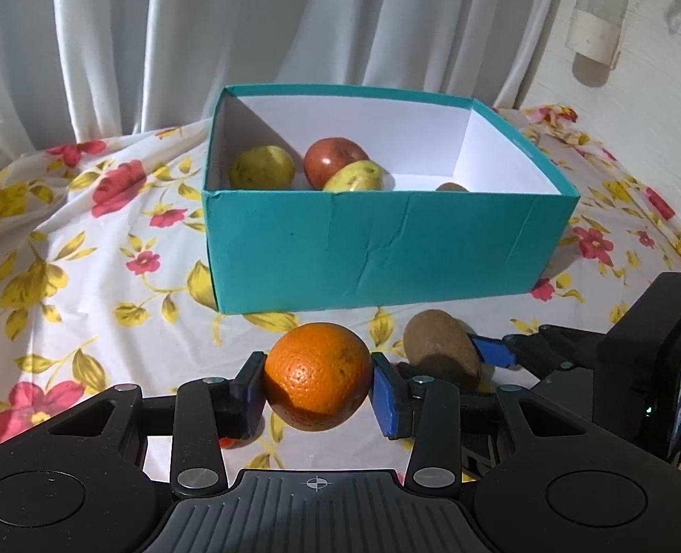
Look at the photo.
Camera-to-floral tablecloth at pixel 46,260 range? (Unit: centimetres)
30.4 centimeters
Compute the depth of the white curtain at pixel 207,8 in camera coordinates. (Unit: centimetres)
39.6 centimeters
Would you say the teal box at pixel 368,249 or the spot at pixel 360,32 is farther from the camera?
The spot at pixel 360,32
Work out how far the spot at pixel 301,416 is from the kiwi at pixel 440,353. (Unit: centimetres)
15.6 centimeters
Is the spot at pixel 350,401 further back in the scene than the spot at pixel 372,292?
No
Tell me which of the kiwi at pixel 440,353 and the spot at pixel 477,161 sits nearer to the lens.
The kiwi at pixel 440,353
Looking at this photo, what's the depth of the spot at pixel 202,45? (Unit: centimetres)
43.0 centimeters
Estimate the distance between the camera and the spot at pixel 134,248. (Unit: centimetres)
33.1 centimeters
